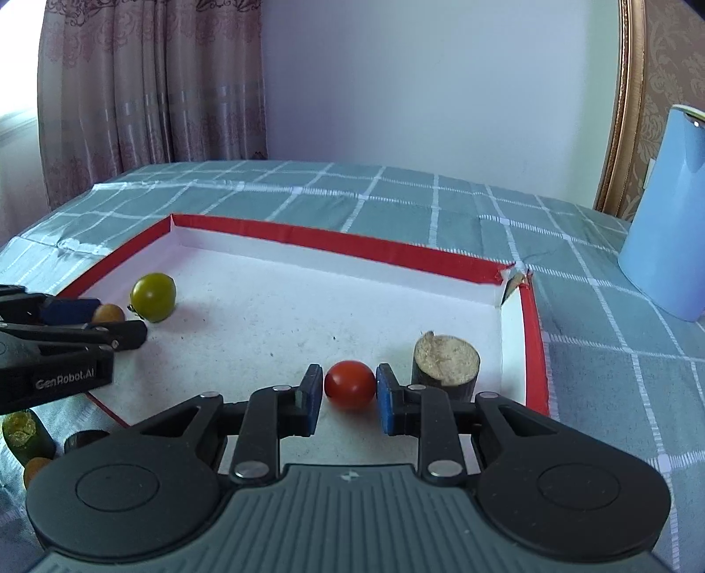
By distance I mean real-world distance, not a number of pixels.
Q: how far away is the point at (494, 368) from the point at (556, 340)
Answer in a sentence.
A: Measured point to point, the point at (556, 340) and the point at (494, 368) are 68 millimetres apart.
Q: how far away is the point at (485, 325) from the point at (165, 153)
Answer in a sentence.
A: Measured point to point, the point at (165, 153) and the point at (485, 325) are 1068 millimetres apart.
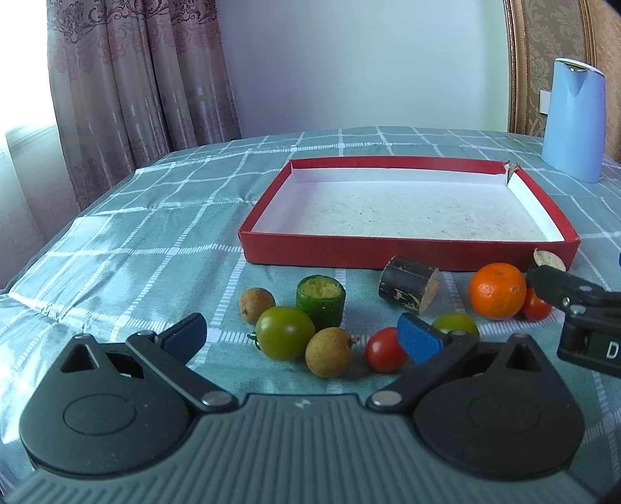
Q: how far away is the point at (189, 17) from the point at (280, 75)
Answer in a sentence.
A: Measured point to point, the point at (280, 75) and the point at (189, 17) are 516 millimetres apart.
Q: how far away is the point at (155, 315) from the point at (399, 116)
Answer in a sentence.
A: Measured point to point, the point at (399, 116) and the point at (155, 315) are 1162 millimetres apart.
